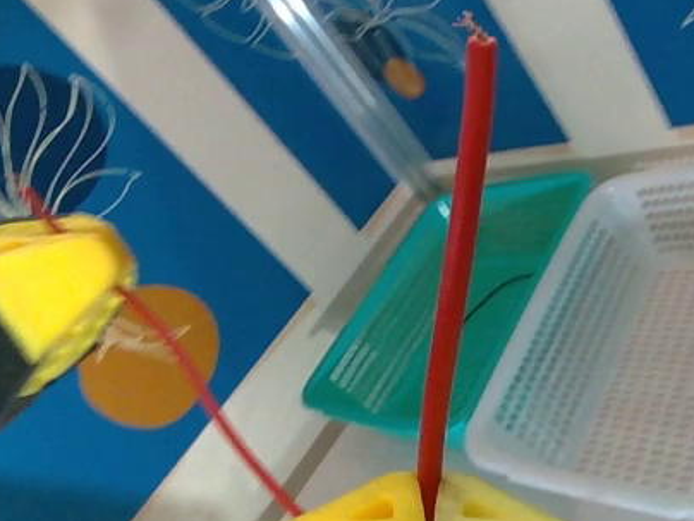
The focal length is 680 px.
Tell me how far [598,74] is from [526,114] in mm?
118

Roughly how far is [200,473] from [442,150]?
0.519 metres

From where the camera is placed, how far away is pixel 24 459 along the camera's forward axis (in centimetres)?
72.2

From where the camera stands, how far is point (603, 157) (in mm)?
738

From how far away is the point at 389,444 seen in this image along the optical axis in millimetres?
789

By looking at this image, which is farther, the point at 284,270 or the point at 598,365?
the point at 284,270

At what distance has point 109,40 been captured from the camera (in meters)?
0.763

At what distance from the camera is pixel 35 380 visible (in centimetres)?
22.5

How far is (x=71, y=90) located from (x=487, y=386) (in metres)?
0.527

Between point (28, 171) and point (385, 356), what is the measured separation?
0.444m

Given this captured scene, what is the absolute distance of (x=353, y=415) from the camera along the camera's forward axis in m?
0.714

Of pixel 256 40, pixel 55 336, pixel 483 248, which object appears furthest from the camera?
pixel 483 248

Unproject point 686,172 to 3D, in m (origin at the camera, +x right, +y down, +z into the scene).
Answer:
(0.328, -0.085, 0.621)

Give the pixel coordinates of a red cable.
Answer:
(456,270)

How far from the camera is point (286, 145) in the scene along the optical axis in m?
0.882

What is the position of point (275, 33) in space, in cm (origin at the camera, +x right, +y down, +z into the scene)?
(-8.8, -28.6, 86.8)

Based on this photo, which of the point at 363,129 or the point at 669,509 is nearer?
the point at 669,509

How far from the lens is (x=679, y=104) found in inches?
24.37
